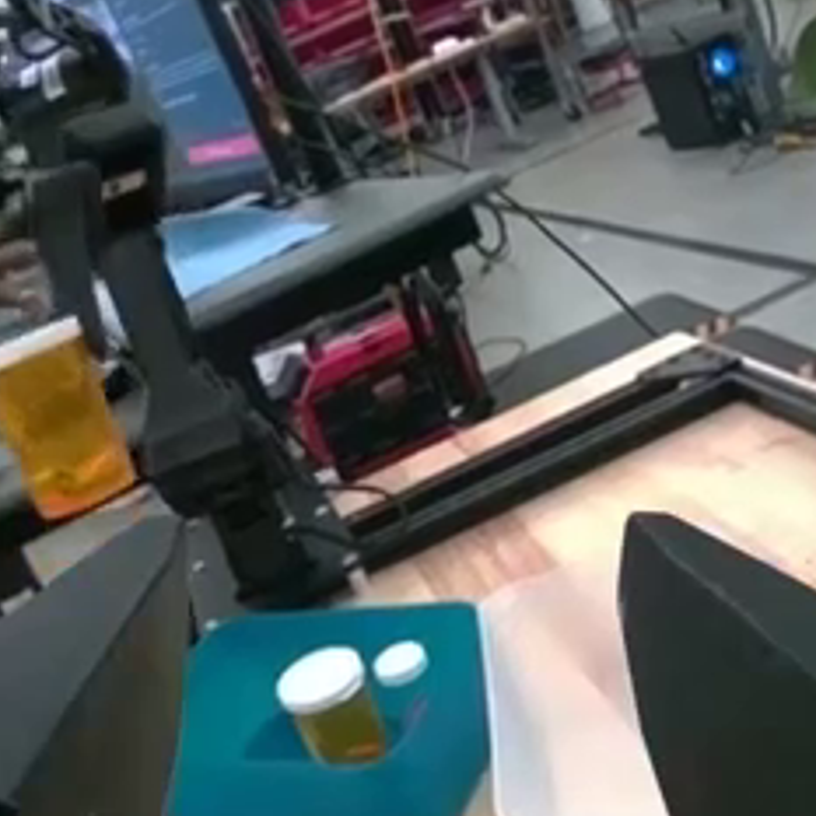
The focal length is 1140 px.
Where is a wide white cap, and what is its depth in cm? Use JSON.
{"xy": [323, 681], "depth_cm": 58.0}
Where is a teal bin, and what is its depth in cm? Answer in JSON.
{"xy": [260, 803], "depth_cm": 56.6}
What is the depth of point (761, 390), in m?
0.832
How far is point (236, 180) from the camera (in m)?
1.234
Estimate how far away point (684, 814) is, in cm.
8.9
